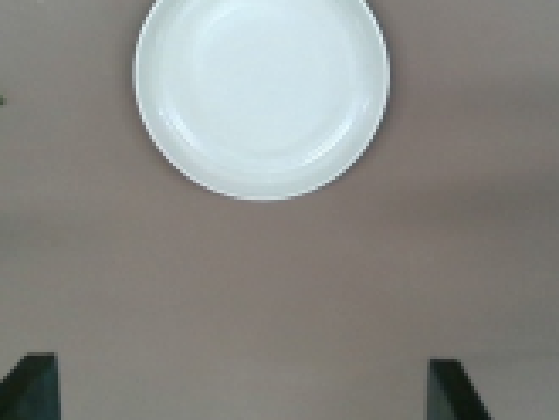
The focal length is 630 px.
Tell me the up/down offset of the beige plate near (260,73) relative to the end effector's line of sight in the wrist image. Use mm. 76 mm up
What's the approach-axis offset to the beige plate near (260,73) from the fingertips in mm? 359 mm
